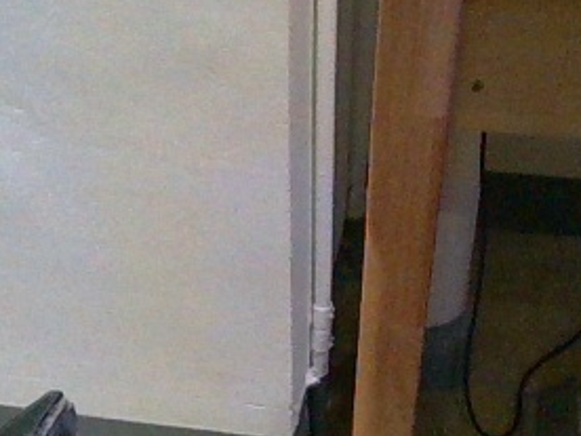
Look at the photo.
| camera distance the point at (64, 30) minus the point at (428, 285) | 30.2 centimeters. |
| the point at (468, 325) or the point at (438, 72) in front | The point at (438, 72). |
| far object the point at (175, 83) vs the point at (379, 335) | The point at (175, 83). |
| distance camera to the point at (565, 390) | 116.0 centimeters. |
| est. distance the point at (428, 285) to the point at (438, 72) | 12.7 centimeters. |
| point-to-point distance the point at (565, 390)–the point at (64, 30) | 81.9 centimeters. |
